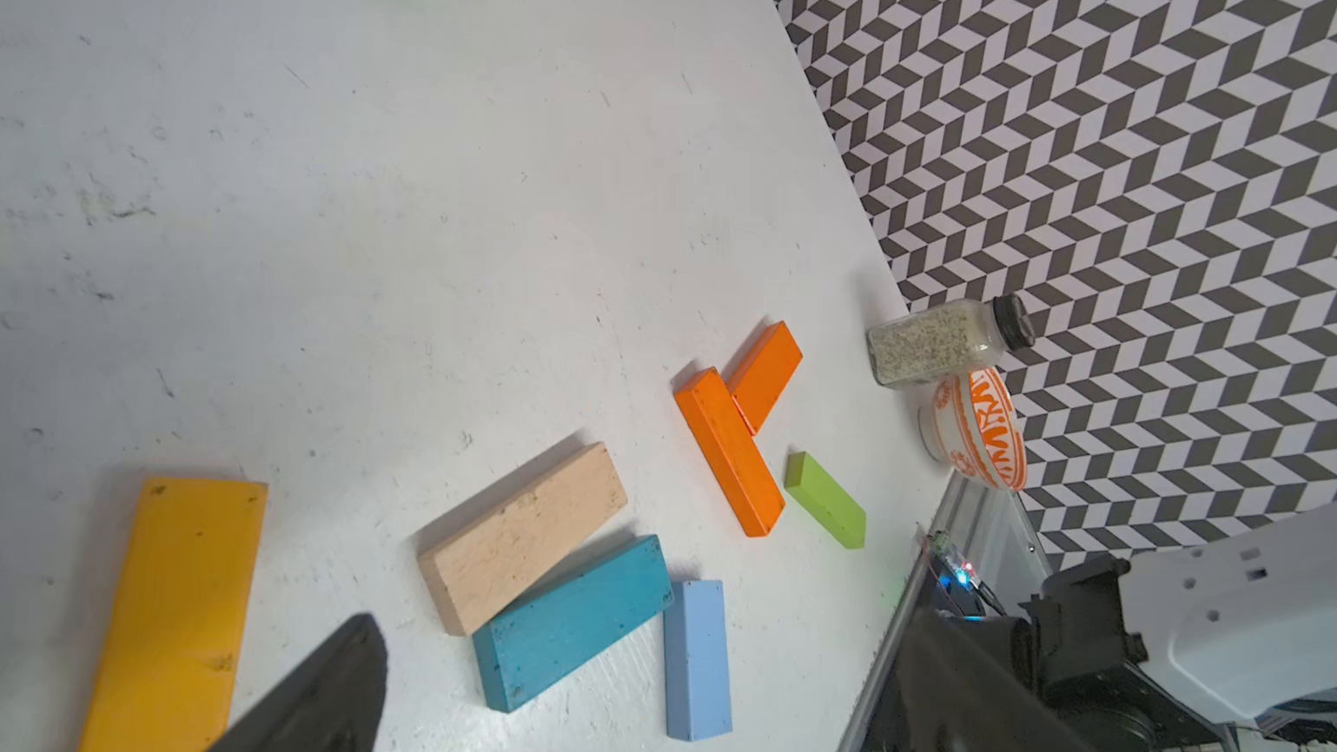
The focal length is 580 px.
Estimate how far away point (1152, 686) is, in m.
0.279
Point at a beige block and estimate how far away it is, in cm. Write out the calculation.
Position in the image: (508, 549)
Edge pixels: (434, 601), (619, 480)
Size in the image = sqrt((619 - 434)**2 + (601 - 480)**2) = 221 px
Physical size ~ 9.2 cm
Distance = focal length * physical size / size in the image = 580 * 9.2 / 221 = 24.1 cm
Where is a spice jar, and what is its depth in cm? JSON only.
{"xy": [960, 335], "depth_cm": 45.1}
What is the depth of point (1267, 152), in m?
0.461
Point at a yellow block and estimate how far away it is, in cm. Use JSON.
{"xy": [160, 704], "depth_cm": 14.6}
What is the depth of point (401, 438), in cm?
22.0
